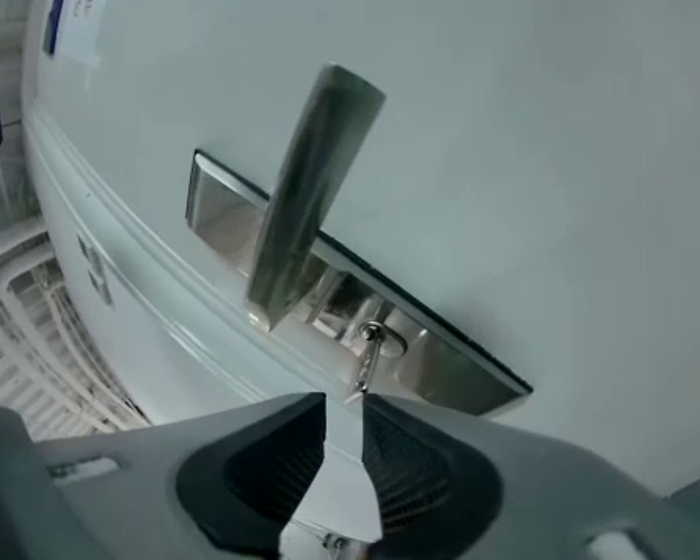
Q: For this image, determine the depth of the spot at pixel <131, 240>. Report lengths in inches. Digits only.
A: 9.2
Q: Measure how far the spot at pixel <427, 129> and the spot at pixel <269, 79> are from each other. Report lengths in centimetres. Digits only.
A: 9.7
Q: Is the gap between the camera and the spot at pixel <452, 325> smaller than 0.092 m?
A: No
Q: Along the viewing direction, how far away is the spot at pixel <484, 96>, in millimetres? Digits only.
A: 85
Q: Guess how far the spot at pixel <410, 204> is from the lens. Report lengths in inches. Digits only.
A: 4.9
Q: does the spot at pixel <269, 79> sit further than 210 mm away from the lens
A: No
